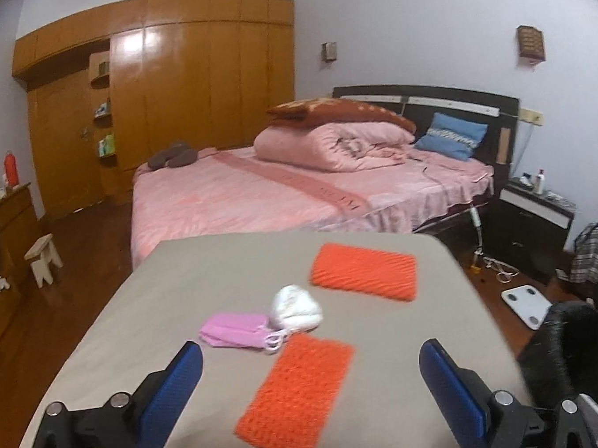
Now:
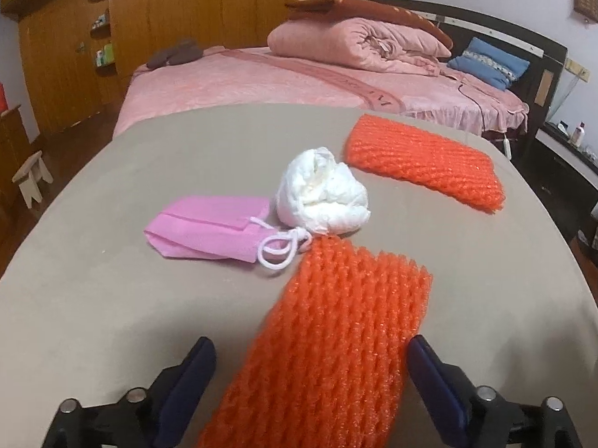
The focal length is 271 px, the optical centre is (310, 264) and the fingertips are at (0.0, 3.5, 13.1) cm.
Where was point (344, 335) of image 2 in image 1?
[303, 379]
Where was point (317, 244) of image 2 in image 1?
[292, 337]
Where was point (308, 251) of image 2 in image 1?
[288, 341]
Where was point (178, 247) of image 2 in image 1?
[220, 341]
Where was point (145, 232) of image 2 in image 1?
[199, 333]
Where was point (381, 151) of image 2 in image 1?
[332, 273]
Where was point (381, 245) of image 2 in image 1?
[328, 335]
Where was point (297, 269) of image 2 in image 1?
[282, 350]
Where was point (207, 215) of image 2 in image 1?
[234, 324]
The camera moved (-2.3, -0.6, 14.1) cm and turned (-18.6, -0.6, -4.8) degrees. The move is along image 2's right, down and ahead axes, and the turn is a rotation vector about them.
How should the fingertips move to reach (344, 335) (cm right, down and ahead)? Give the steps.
Match in image 1: (303, 379)
Lens distortion: too large to triangulate
Estimated depth ~ 11.0 cm
Right of the camera = (x - centre x) * depth / focal length = (344 - 310) * 11.0 / 271 = 1.4 cm
Down from the camera = (y - centre y) * depth / focal length = (335 - 264) * 11.0 / 271 = 2.9 cm
From the fingertips = (right, down, depth) - fingertips = (1.4, 2.9, 11.0) - (0.0, 3.5, 13.1) = (1.4, -0.6, -2.1) cm
Would closing now pinch that exact spot? maybe
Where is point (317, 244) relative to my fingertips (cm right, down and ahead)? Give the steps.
Match in image 1: (292, 337)
Lens distortion: too large to triangulate
Estimated depth ~ 14.1 cm
Right of the camera = (x - centre x) * depth / focal length = (317 - 310) * 14.1 / 271 = 0.4 cm
Down from the camera = (y - centre y) * depth / focal length = (244 - 264) * 14.1 / 271 = -1.0 cm
From the fingertips = (right, down, depth) - fingertips = (0.4, -1.0, 14.1) - (0.0, 3.5, 13.1) = (0.4, -4.5, 1.0) cm
Would closing now pinch that exact spot? no
